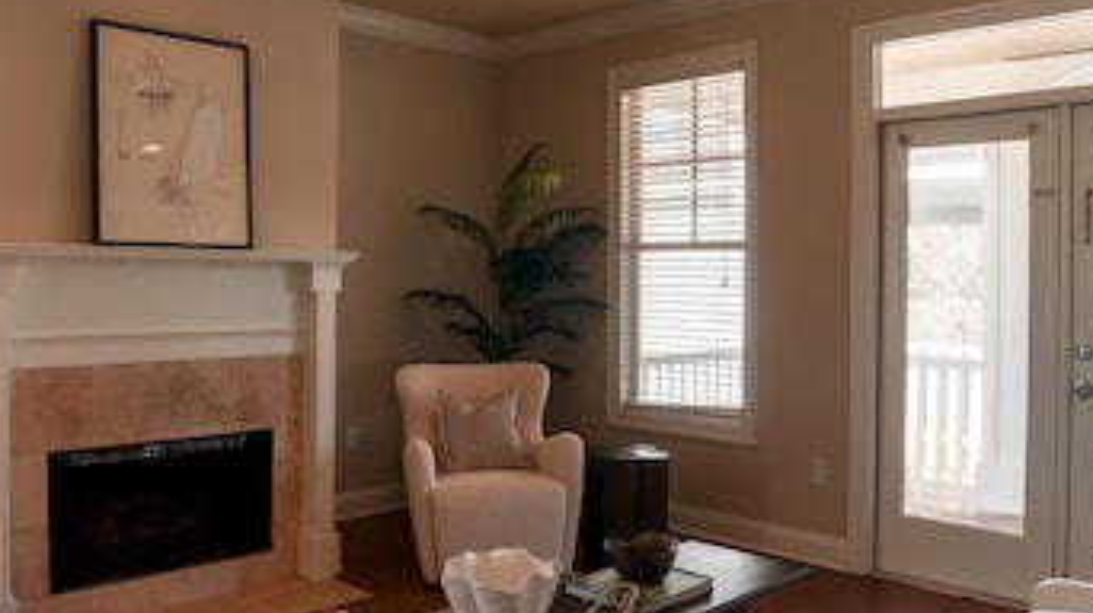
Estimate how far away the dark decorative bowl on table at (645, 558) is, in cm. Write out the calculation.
Opposite edges: (604, 553), (677, 553)
Actual span ≈ 19.3 cm
Apparent span = 677 - 604 = 73 px
Focal length ≈ 990 px
Distance from the camera = focal length · actual span / apparent span = 990 · 19.3 / 73 = 261.7 cm
